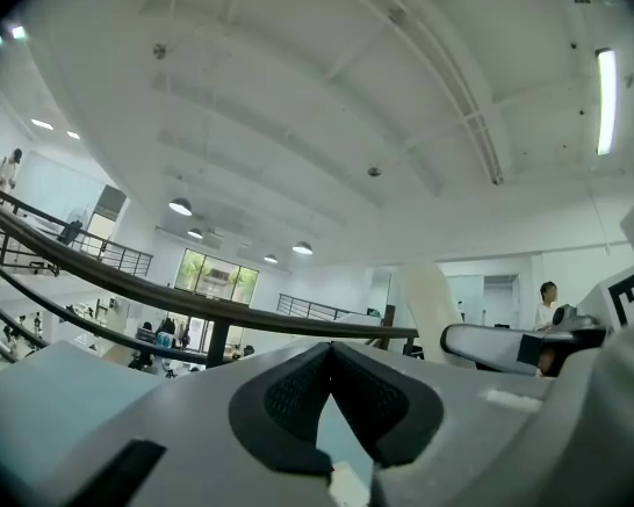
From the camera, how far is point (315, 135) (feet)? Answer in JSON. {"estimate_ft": 8.9}
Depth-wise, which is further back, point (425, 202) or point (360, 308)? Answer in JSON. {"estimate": "point (360, 308)"}
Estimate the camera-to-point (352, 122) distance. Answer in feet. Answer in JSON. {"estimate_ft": 7.4}
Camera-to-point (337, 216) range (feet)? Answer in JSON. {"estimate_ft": 16.6}
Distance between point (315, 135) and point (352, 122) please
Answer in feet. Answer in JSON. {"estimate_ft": 2.3}
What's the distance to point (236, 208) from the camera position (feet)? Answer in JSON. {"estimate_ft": 17.4}
